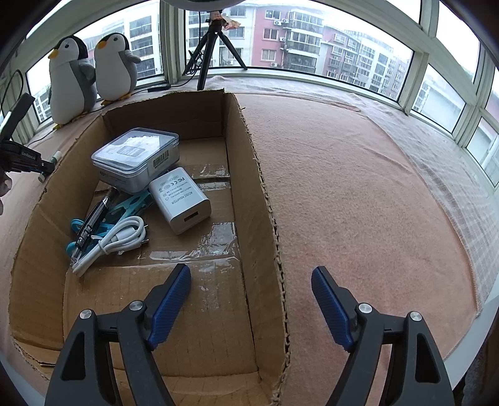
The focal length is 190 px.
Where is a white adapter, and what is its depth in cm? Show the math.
Location: (181, 200)
Opposite edges: (160, 211), (199, 188)
Span in pixels = sqrt((199 - 160)^2 + (211 - 188)^2) = 45 px
Actual span: about 3.4 cm
Depth = focal length * actual span / span in pixels = 190 * 3.4 / 45 = 14.4 cm
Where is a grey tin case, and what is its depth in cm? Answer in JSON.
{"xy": [137, 156], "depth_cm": 13.4}
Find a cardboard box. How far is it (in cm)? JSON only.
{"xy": [243, 175], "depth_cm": 13.1}
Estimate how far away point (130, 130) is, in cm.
16.5
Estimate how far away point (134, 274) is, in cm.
11.7
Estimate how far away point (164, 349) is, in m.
0.091
